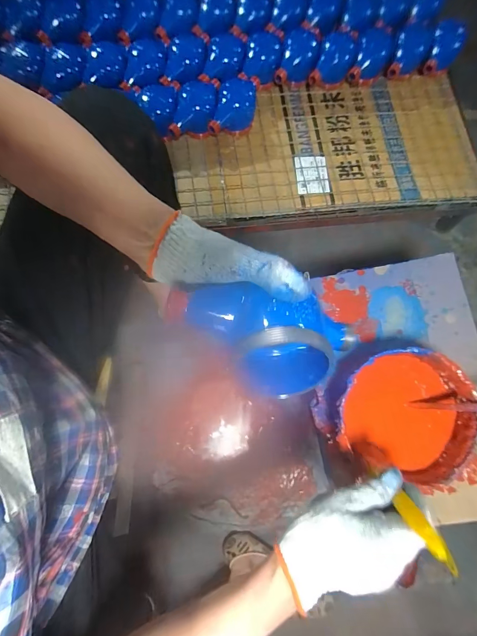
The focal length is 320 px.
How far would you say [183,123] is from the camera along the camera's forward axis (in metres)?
0.672

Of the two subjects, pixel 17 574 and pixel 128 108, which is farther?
pixel 128 108

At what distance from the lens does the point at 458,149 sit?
0.677 meters

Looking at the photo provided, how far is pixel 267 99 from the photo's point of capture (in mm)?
738

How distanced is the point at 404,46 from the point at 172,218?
80.0 centimetres

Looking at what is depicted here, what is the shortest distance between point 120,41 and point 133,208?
0.680 meters

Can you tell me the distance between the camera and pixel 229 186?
2.252ft

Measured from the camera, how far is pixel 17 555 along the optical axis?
0.182 m

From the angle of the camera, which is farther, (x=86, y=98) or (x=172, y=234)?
(x=86, y=98)

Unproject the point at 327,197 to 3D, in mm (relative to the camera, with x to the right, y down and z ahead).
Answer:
(189, -255, 672)

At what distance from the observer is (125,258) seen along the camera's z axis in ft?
1.331

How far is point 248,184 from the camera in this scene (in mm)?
687

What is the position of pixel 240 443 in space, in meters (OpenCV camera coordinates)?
(0.004, 0.266, 0.666)

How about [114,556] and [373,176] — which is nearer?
[114,556]

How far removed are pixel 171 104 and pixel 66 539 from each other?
0.739 meters

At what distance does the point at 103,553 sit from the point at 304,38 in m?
1.114

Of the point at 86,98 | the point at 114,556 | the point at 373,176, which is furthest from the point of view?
the point at 373,176

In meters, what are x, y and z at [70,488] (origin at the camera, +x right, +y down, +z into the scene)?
(-0.167, 0.170, 0.315)

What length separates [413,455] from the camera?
0.407 m

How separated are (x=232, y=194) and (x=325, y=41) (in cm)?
37.9

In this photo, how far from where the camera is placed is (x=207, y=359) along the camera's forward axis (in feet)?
2.355

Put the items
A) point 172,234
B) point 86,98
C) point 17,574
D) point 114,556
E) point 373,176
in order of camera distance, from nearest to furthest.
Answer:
point 17,574 < point 172,234 < point 86,98 < point 114,556 < point 373,176

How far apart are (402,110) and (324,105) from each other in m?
0.179
